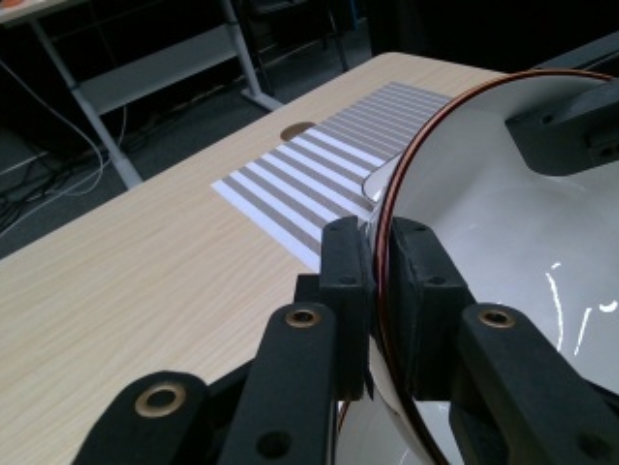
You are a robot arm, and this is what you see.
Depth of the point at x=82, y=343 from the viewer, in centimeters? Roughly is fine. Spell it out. thirty-six centimetres
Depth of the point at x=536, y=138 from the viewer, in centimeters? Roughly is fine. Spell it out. ten centimetres
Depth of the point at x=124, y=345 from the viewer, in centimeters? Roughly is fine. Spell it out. thirty-five centimetres
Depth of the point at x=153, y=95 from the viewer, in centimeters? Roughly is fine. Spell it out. two hundred twenty-six centimetres
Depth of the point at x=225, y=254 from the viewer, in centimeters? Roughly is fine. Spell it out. forty centimetres
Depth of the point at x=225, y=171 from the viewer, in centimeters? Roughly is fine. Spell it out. fifty-two centimetres
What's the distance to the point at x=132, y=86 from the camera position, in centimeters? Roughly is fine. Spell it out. one hundred ninety-two centimetres
